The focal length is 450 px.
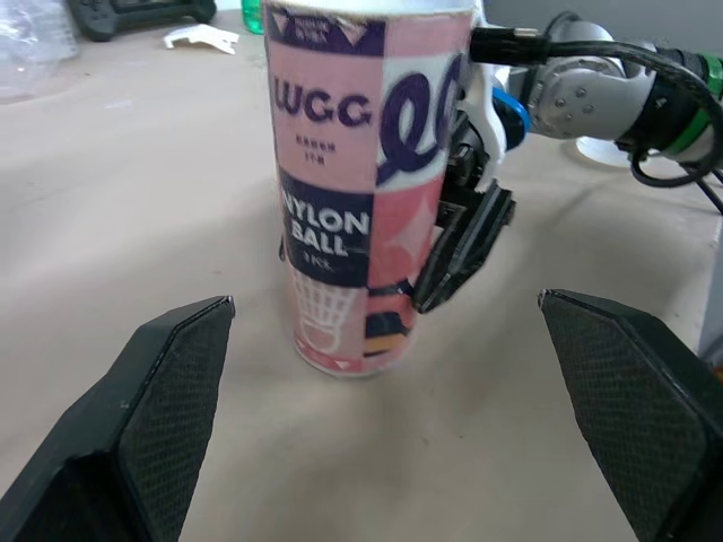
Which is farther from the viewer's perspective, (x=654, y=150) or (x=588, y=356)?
(x=654, y=150)

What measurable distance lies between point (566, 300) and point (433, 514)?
0.10m

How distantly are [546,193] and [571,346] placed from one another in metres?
0.28

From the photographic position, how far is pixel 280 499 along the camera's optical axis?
0.504ft

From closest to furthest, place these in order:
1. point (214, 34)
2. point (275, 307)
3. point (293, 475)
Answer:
point (293, 475) < point (275, 307) < point (214, 34)

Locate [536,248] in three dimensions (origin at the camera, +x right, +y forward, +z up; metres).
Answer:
(0.112, 0.284, 0.014)

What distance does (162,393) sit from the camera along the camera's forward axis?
0.07 meters

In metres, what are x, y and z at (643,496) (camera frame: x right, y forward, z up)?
(0.043, 0.066, -0.034)

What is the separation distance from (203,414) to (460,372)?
0.14 metres

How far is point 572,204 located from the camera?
0.33 metres

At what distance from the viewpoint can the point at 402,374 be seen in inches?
7.88

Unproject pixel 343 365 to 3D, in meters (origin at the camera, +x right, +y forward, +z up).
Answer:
(-0.008, 0.192, -0.041)

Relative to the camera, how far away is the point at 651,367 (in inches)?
2.58

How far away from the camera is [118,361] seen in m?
0.07

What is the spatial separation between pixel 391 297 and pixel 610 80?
0.632ft

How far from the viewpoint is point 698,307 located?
253 mm

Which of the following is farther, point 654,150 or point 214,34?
point 214,34

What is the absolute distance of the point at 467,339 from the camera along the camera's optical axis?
0.22 m

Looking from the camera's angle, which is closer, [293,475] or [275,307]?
[293,475]

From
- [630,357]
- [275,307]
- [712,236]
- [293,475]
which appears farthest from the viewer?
[712,236]

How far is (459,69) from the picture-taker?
0.13 m

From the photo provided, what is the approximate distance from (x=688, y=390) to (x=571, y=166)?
0.37 metres

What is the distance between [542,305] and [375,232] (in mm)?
61
